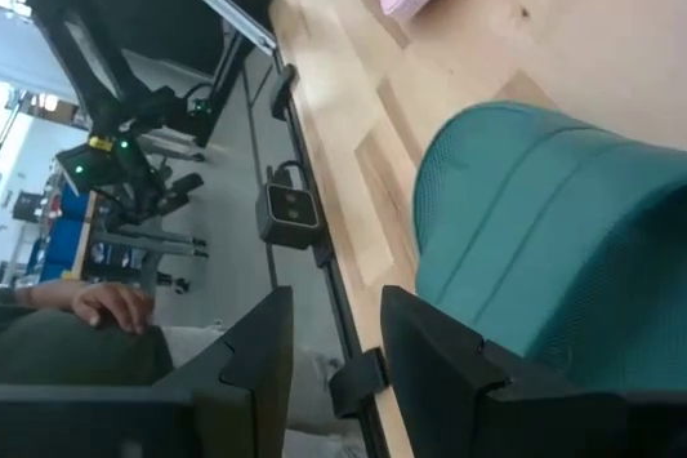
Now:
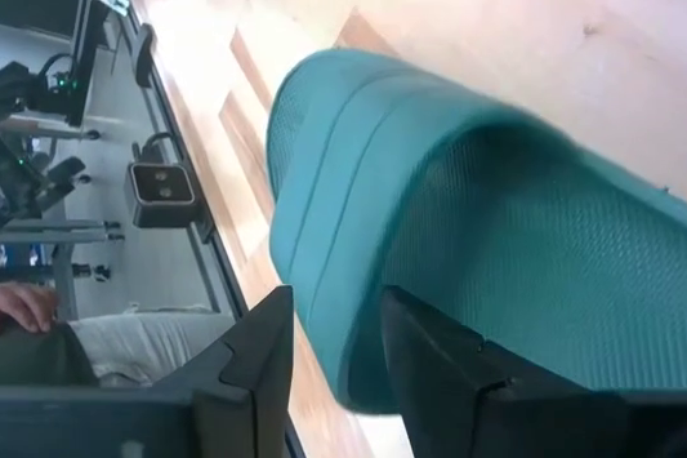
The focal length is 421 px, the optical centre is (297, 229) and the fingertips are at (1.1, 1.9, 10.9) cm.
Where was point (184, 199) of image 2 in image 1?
[309, 223]
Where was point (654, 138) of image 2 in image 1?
out of view
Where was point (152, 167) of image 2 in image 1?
[285, 189]
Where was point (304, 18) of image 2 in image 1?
[461, 72]
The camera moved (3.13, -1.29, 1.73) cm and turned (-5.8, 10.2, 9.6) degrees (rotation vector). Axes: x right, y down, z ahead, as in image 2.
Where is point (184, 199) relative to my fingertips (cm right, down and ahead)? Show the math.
In image 1: (309, 223)
Lens distortion: small
Corrected for the turn = (309, 223) rotated by (5.8, -10.2, -9.6) degrees = (229, 184)
Parallax in x = 229 - 184 = 45 px
Pixels from centre = 229 - 297 = -68 px
Depth = (focal length * move right - pixels from centre * move ahead) / parallax = (421 * 3.13 - (-68) * 1.73) / 45 = (1317.73 - (-117.64)) / 45 = 1435.37 / 45 = 31.9 cm
Right of the camera = (x - centre x) * depth / focal length = (184 - 297) * 31.9 / 421 = -8.6 cm
Down from the camera = (y - centre y) * depth / focal length = (199 - 229) * 31.9 / 421 = -2.3 cm
From the fingertips = (right, down, depth) - fingertips = (-8.6, -2.3, 31.9) - (1.1, 1.9, 10.9) = (-9.7, -4.2, 21.0) cm
Between the fingers? no
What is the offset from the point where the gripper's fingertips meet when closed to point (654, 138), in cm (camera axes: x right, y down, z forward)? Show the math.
In image 1: out of view, so can't triangulate
Estimated depth: about 11.4 cm
Right of the camera = (x - centre x) * depth / focal length = (654 - 297) * 11.4 / 421 = 9.7 cm
Down from the camera = (y - centre y) * depth / focal length = (138 - 229) * 11.4 / 421 = -2.5 cm
From the fingertips = (right, down, depth) - fingertips = (9.7, -2.5, 11.4) - (1.1, 1.9, 10.9) = (8.6, -4.4, 0.5) cm
Between the fingers? no
